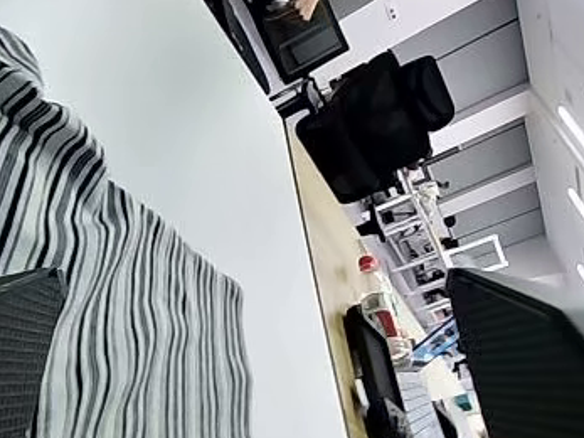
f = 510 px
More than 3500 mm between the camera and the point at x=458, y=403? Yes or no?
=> No.
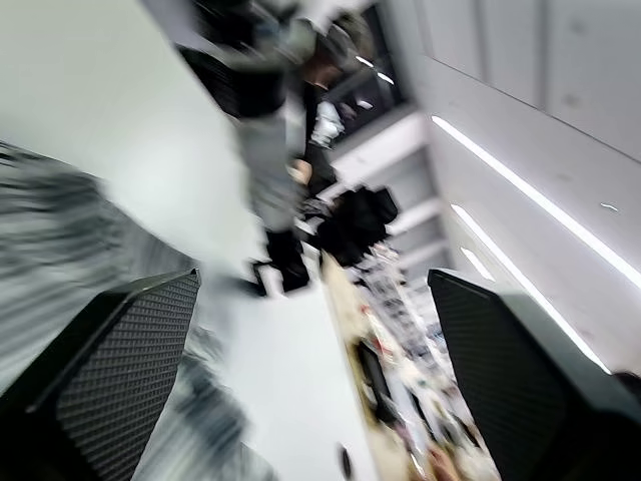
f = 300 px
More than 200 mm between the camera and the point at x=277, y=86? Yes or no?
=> Yes.
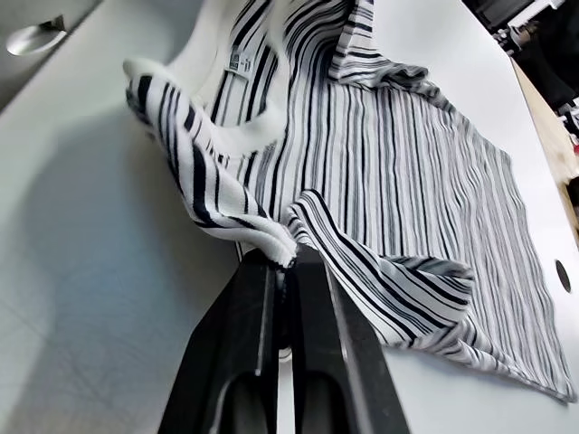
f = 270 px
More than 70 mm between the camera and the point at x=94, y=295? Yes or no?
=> Yes.
